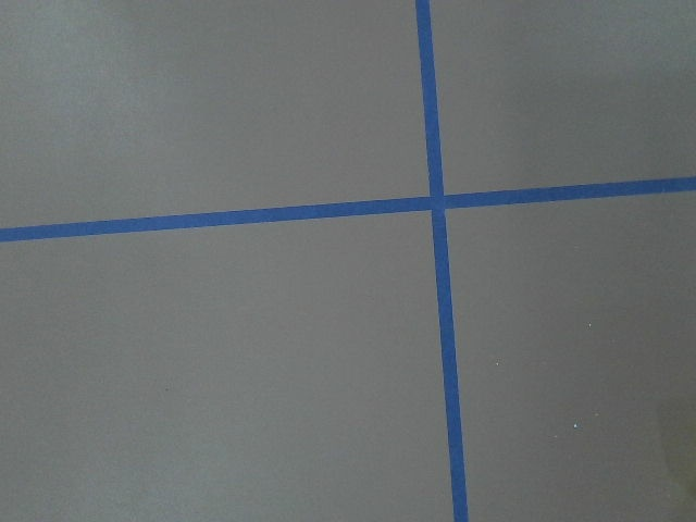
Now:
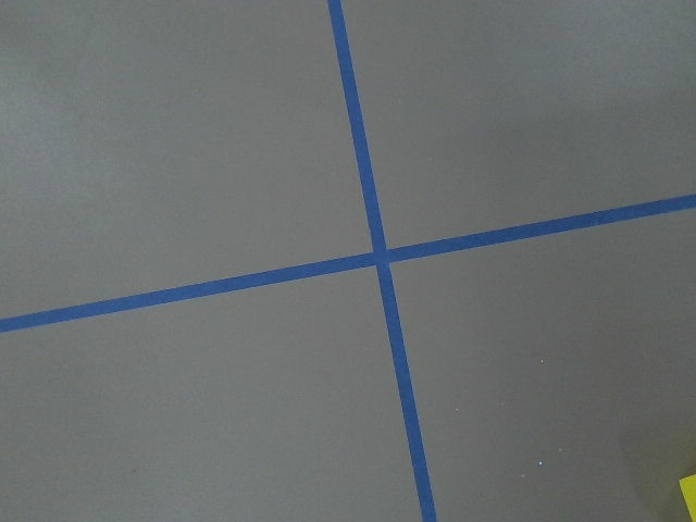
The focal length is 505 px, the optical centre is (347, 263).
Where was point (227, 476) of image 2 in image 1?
[260, 405]
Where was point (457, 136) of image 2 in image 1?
[529, 85]
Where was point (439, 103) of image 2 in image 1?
[515, 49]
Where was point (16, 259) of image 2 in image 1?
[63, 166]
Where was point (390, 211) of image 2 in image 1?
[452, 156]
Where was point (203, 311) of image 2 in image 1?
[250, 238]
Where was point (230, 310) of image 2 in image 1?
[277, 240]
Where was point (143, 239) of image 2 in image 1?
[194, 159]
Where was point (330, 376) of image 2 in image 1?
[372, 317]
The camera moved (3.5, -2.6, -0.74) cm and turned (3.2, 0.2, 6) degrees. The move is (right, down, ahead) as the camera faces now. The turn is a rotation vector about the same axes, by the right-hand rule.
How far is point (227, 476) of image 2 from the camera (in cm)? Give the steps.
Same point in image 1: (260, 405)
Lens distortion: small
Without the rotation = (260, 405) rotated by (-3.2, -0.2, -6) degrees = (274, 445)
Shift in x = 274 - 227 = 47 px
Pixels from centre = 274 - 347 = -73 px
Depth = (focal length * move right - pixels from centre * move ahead) / shift = (505 * 3.5 - (-73) * (-0.74)) / 47 = (1767.5 - 54.02) / 47 = 1713.48 / 47 = 36.5 cm
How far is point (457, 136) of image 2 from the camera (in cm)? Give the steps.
Same point in image 1: (529, 85)
Lens distortion: small
Without the rotation = (529, 85) rotated by (-3.2, -0.2, -6) degrees = (506, 99)
Shift in x = 506 - 457 = 49 px
Pixels from centre = 506 - 347 = 159 px
Depth = (focal length * move right - pixels from centre * move ahead) / shift = (505 * 3.5 - 159 * (-0.74)) / 49 = (1767.5 - (-117.66)) / 49 = 1885.16 / 49 = 38.5 cm
